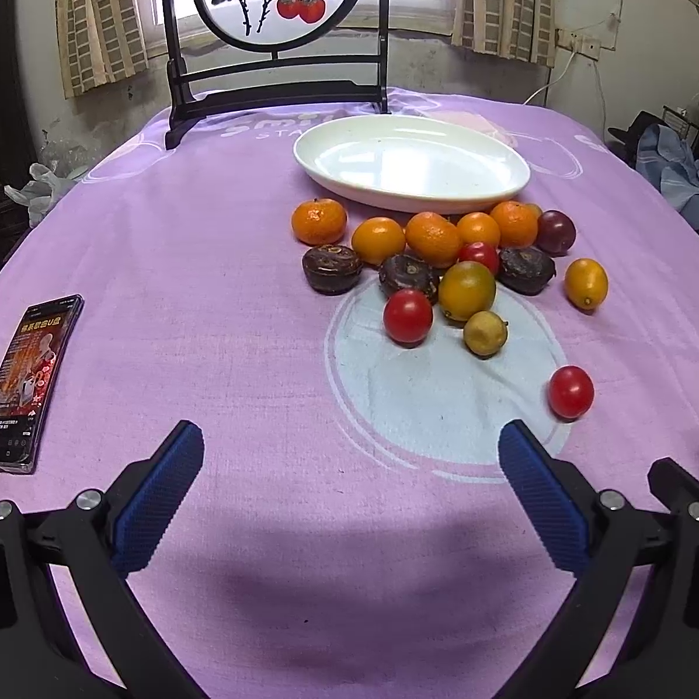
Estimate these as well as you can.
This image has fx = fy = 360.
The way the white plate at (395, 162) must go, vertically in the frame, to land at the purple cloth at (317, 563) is down.
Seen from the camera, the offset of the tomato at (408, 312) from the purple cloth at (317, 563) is 4.8 cm to the right, 11.4 cm up and 7.0 cm forward.
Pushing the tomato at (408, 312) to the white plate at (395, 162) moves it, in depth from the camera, farther
